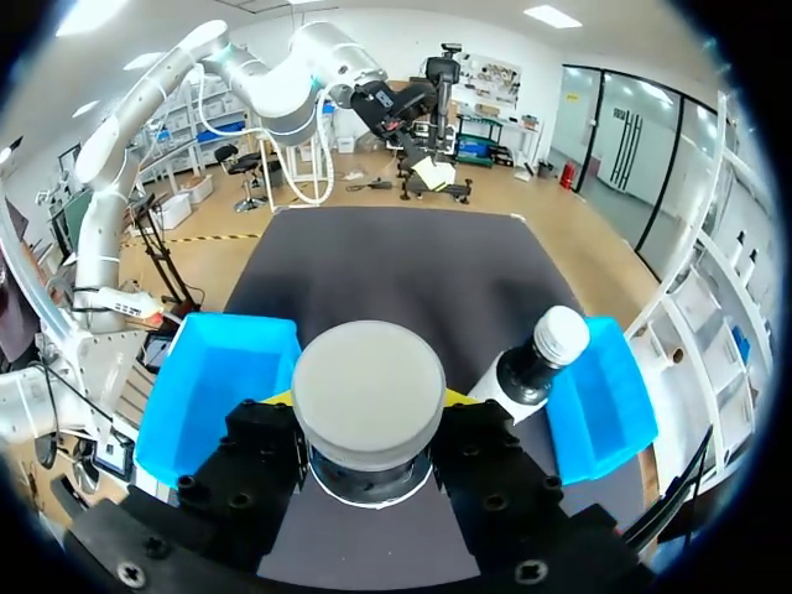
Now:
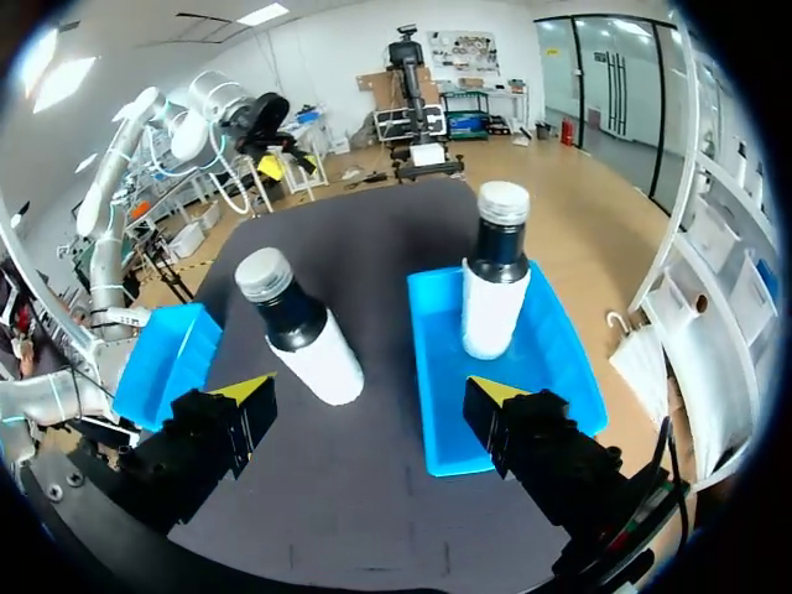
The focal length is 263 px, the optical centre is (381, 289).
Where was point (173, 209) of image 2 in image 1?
[161, 175]
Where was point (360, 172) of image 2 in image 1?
[364, 176]
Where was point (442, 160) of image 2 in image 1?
[451, 181]
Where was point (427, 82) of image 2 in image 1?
[450, 101]
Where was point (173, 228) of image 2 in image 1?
[159, 195]
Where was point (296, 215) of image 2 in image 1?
[361, 219]
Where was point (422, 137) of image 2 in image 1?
[437, 155]
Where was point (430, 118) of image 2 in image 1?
[447, 137]
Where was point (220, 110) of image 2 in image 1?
[352, 73]
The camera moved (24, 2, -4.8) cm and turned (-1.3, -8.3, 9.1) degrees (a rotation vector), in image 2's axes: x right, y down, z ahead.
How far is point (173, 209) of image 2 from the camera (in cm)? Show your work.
Same point in image 1: (161, 175)
Lens distortion: too large to triangulate
Depth ~ 356.3 cm
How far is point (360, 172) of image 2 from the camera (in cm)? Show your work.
Same point in image 1: (364, 176)
Lens distortion: too large to triangulate
Depth ~ 276.5 cm
